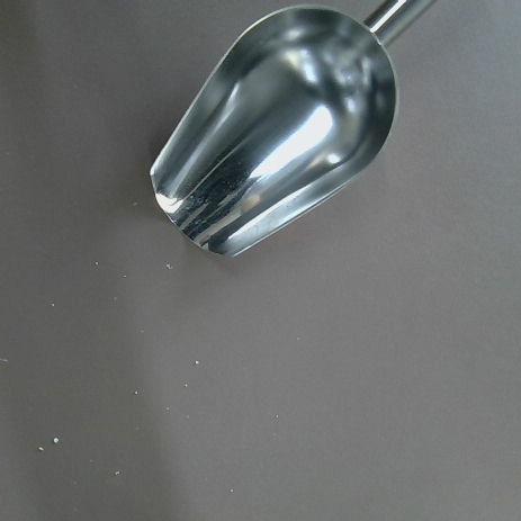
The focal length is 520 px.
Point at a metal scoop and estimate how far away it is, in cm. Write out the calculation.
Position in the image: (283, 125)
Edges: (222, 59), (370, 161)
Apparent span = sqrt((370 - 222)^2 + (161 - 59)^2) = 180 px
Real span ≈ 9.6 cm
Depth = focal length * real span / apparent span = 520 * 9.6 / 180 = 27.7 cm
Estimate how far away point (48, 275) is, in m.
0.318
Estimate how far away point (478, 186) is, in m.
0.316
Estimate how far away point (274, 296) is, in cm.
32.0
